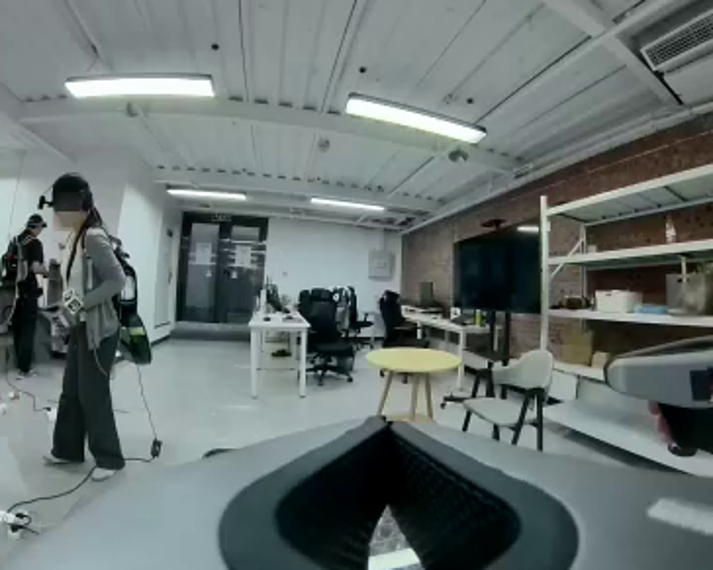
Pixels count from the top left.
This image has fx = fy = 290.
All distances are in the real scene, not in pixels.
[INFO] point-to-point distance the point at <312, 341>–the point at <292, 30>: 3.28 meters.
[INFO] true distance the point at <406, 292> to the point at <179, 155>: 4.81 meters.
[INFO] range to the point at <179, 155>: 3.69 meters.
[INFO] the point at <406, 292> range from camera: 6.20 meters.
